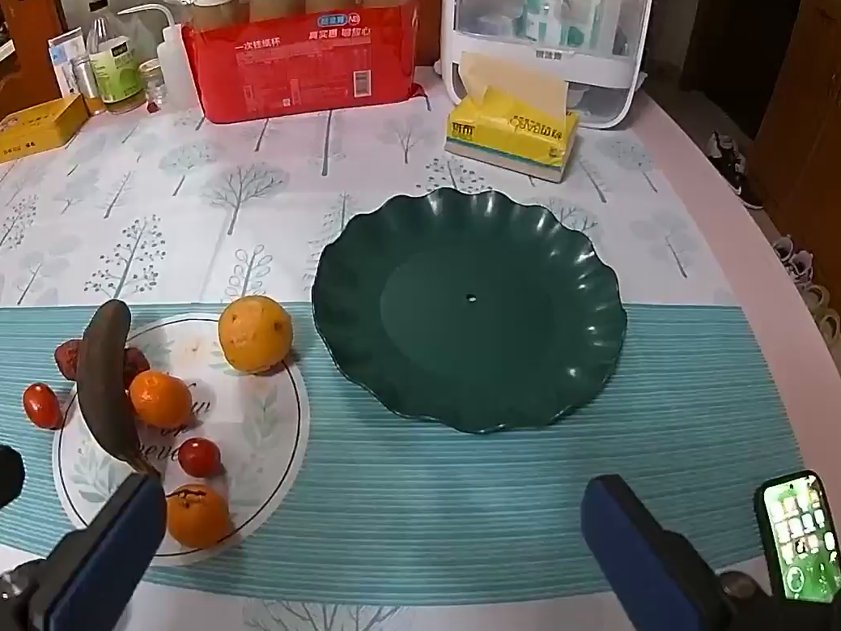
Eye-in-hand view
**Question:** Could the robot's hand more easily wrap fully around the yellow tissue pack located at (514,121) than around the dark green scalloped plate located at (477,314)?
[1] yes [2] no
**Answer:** 1

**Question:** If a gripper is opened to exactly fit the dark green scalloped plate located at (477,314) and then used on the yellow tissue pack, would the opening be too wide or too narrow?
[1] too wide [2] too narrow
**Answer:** 1

